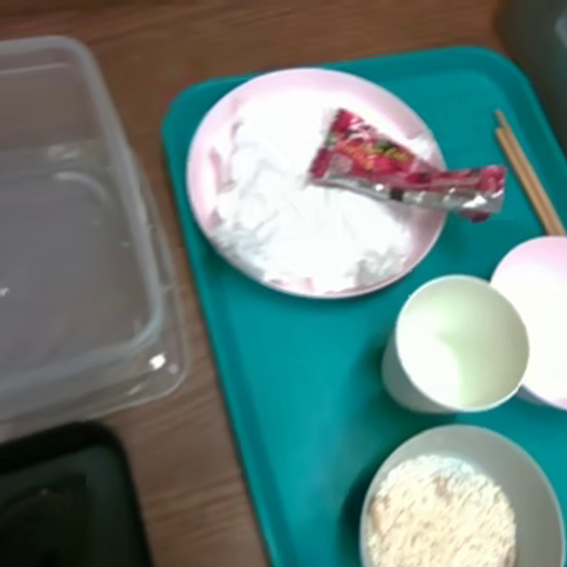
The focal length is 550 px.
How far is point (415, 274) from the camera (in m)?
0.399
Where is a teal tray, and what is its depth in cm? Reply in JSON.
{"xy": [280, 448], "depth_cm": 34.6}
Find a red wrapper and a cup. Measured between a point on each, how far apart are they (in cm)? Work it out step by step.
Red wrapper: pixel (397, 161), depth ≈ 39.0 cm
Cup: pixel (454, 345), depth ≈ 36.0 cm
Gap in the image plane ≈ 13.3 cm
Depth gap = 39.0 - 36.0 = 3.0 cm
Total distance = √(gap in the image plane² + depth gap²) = √(13.3² + 3.0²) = 13.6 cm
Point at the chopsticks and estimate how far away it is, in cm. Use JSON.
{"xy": [525, 169], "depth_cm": 44.3}
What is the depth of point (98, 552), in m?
0.309
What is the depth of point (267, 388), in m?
0.356
